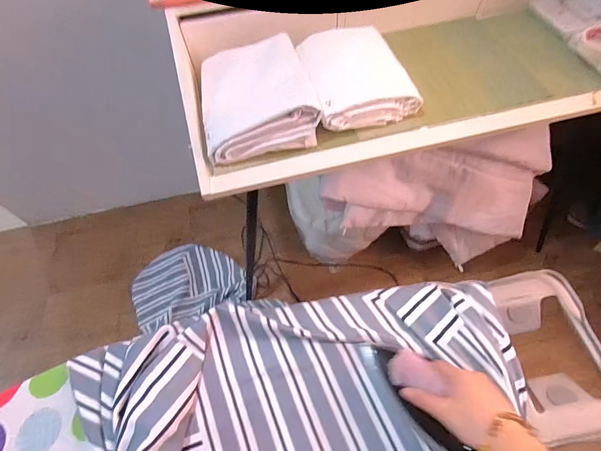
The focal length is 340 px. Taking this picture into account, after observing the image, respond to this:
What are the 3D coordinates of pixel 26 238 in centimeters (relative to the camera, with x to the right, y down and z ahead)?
(-117.0, 5.7, 145.0)

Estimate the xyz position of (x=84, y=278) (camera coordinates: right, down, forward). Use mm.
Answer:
(-859, 209, 1352)

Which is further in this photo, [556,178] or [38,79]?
[38,79]

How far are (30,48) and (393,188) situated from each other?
159.5 cm

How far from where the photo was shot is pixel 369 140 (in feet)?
2.335

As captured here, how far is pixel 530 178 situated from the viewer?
95.4cm

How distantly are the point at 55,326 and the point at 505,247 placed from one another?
1705mm

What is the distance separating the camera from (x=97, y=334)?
124.6 cm

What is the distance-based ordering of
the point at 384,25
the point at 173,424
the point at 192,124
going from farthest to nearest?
the point at 384,25, the point at 192,124, the point at 173,424

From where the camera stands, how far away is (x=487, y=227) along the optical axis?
1.048 m

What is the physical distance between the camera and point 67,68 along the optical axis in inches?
60.41

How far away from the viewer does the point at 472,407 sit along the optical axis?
0.381 meters

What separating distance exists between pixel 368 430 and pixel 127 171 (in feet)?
5.804

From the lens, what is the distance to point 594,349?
0.550 m

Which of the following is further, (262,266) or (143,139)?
(143,139)

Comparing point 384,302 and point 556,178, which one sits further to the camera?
point 556,178

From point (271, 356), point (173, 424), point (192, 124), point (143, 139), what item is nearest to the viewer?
point (173, 424)

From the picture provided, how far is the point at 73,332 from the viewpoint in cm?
123.7

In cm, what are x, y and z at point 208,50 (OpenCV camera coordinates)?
(-22.3, -42.6, 82.7)

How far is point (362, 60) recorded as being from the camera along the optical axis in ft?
2.418

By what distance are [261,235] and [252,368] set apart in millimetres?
926

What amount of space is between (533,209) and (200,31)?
1.270m

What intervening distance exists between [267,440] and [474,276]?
3.424 ft
